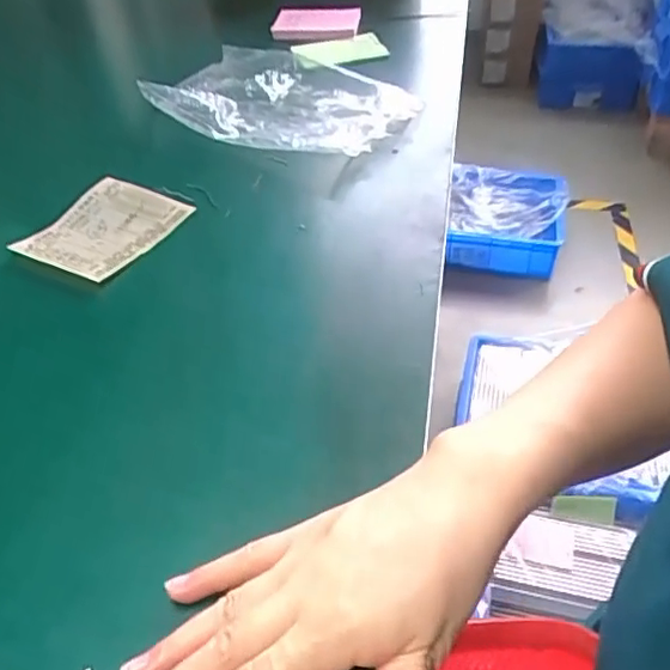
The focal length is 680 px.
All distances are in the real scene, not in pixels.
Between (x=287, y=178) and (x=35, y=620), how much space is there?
388 mm

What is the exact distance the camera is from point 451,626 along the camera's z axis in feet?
0.868

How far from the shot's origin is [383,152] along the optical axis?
58.7 centimetres

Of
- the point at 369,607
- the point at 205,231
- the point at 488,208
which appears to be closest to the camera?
the point at 369,607

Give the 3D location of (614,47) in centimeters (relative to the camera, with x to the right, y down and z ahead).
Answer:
(89.0, -91.7, 217.3)

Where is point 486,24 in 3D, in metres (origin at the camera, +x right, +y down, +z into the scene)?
(0.513, -1.052, 2.307)

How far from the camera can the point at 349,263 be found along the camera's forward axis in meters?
0.481

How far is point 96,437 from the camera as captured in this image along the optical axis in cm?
37.4

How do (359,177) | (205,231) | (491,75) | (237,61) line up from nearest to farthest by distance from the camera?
(205,231) < (359,177) < (237,61) < (491,75)

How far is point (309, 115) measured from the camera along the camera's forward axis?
638 mm

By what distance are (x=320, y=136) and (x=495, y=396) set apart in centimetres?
71.4

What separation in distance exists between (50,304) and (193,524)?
0.201 m

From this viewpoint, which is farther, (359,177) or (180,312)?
(359,177)

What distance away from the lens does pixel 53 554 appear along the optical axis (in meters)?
0.322

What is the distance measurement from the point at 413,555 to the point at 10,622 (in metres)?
0.180

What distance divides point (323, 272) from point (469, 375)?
82.1 cm

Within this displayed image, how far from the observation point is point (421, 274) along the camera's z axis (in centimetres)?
46.2

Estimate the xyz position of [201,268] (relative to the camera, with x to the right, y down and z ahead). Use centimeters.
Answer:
(-9.3, -4.6, 47.4)

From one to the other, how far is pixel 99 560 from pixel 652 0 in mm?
2755

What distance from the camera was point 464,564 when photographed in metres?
0.267

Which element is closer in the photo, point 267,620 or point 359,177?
point 267,620

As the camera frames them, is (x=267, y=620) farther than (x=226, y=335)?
No

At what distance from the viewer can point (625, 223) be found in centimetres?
181.6
